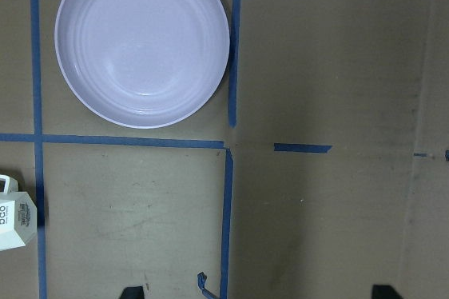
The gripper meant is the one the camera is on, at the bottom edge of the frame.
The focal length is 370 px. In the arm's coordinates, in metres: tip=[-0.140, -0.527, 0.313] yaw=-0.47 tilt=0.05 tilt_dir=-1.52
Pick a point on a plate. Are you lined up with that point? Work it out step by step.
Plate: pixel (143, 30)
Spot straight below the gripper: (235, 165)
Offset right in the image ≈ -0.109 m
Offset up in the image ≈ 0.166 m
Image right, in the arm's axes = (cos(yaw), sin(yaw)) = (cos(-0.47), sin(-0.47)) = (0.892, -0.453)
Image up, in the arm's axes = (-sin(yaw), cos(yaw)) = (0.453, 0.892)
Move = offset right × image right + offset up × image up = -0.109 × (0.892, -0.453) + 0.166 × (0.453, 0.892) = (-0.022, 0.197) m
Target = tip + move = (-0.140, -0.527) + (-0.022, 0.197) = (-0.162, -0.330) m
Length of the move = √((-0.022)² + 0.197²) = 0.198 m
Lined up (within 0.02 m)? 0.198 ≥ 0.02, so no
